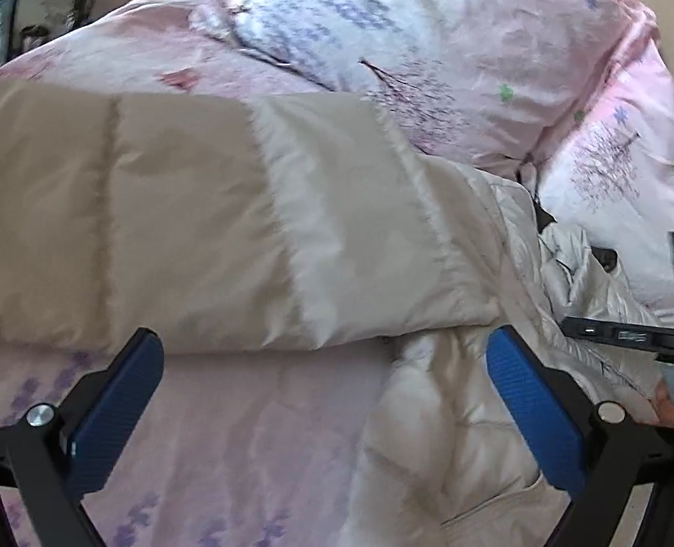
Please tell me the depth of the spot at pixel (658, 198) as seen from the camera. (in cm) Just the number. 44.7
whats closer to the camera the spot at pixel (102, 426) or the spot at pixel (189, 389) spot at pixel (102, 426)
which one is more distant the spot at pixel (588, 38) or the spot at pixel (394, 419) spot at pixel (588, 38)
the spot at pixel (58, 4) further from lens than the spot at pixel (115, 406)
Yes or no? yes
I want to know how far the spot at pixel (189, 389) is from the spot at pixel (588, 38). (in cm) Just the number. 57.4
